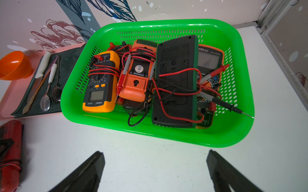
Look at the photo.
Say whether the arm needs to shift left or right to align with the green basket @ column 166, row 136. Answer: Right for the green basket @ column 166, row 136.
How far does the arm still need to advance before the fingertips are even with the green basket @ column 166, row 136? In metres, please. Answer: About 0.069m along the axis.
